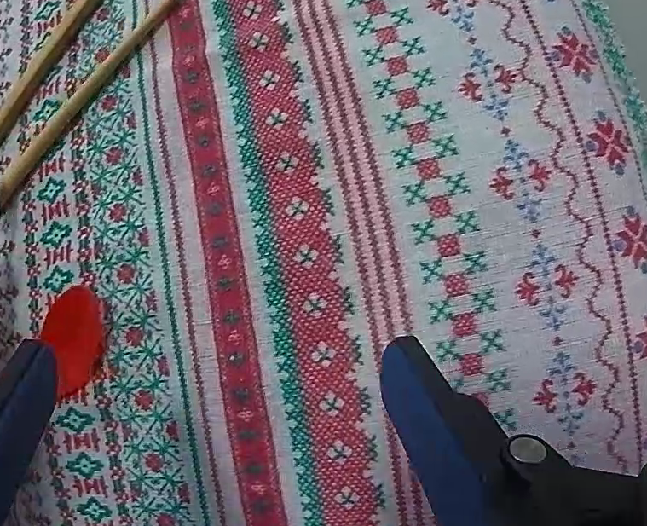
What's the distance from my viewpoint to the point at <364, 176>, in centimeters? Approx. 15.6 centimeters.
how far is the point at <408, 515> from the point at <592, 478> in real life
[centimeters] Approx. 7.5 centimeters.
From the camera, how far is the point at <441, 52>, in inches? Approx. 6.0 inches.
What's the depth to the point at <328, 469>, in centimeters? Approx. 15.0 centimeters.
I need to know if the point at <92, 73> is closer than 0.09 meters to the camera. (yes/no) No.
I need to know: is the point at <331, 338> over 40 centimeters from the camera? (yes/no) No.
